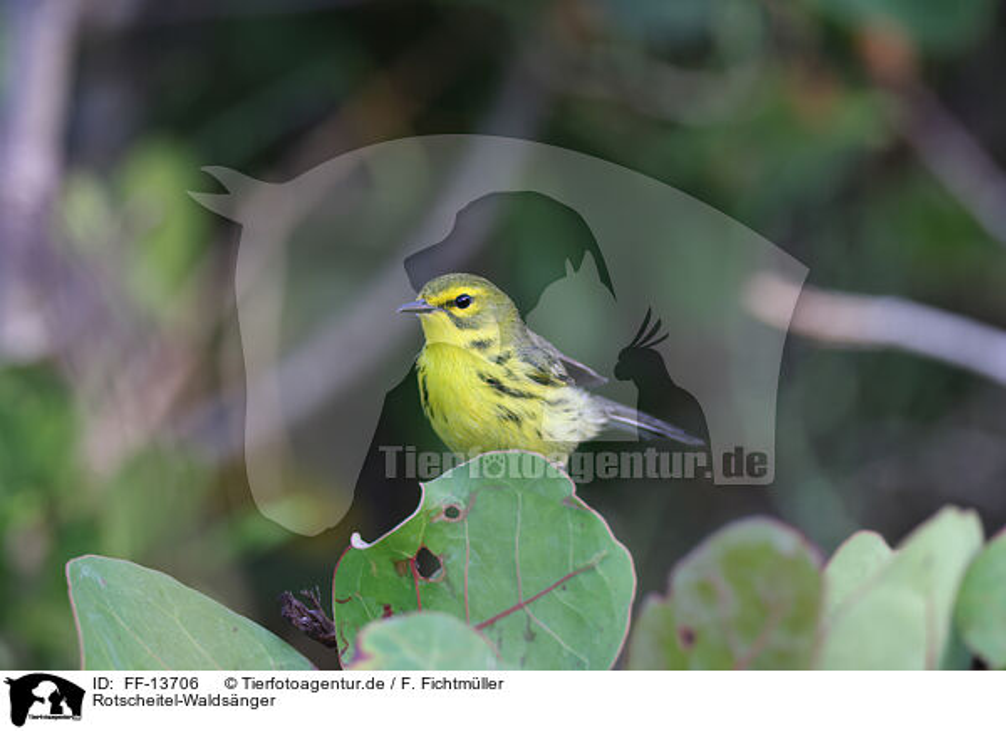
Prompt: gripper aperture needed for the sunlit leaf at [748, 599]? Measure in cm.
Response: 6.1 cm

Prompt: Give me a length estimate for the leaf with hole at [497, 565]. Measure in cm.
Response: 10.7 cm

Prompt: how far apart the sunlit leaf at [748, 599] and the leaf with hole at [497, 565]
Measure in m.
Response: 0.094 m

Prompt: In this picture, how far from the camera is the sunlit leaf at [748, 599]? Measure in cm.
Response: 52.3 cm

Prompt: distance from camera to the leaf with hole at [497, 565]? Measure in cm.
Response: 55.8 cm

